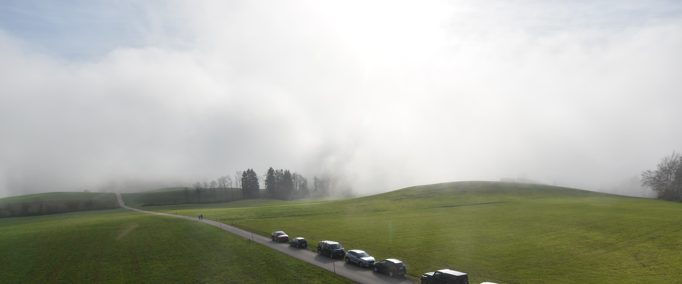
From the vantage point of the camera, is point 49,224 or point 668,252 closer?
point 668,252

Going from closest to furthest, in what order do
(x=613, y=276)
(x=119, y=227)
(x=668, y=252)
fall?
(x=613, y=276), (x=668, y=252), (x=119, y=227)

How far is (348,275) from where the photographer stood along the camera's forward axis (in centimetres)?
2903

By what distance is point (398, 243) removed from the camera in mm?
42750

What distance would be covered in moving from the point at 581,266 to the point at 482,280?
1216 centimetres

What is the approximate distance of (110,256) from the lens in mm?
38250

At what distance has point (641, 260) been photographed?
1256 inches

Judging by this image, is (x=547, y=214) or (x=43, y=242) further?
(x=547, y=214)

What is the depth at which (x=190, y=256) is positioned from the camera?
1483 inches

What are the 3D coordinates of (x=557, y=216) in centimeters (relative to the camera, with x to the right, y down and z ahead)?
(4383, 1509, 6141)

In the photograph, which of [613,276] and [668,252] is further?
[668,252]

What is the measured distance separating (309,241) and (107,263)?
24535mm

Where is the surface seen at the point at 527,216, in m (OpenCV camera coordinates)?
(38.78, 15.45, 63.28)

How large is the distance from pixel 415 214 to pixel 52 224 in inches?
3324

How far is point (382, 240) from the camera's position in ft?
148

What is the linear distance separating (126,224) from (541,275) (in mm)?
73058

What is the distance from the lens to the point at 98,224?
209 ft

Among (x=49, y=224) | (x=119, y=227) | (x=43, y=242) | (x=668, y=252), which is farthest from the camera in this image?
(x=49, y=224)

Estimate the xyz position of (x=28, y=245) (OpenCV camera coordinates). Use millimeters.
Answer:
(-46283, 15383, 45000)

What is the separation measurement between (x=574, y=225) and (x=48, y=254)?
79.1 meters

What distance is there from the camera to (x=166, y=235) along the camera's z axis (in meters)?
51.0

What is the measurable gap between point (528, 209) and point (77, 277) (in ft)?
273

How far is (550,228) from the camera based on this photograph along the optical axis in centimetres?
5006
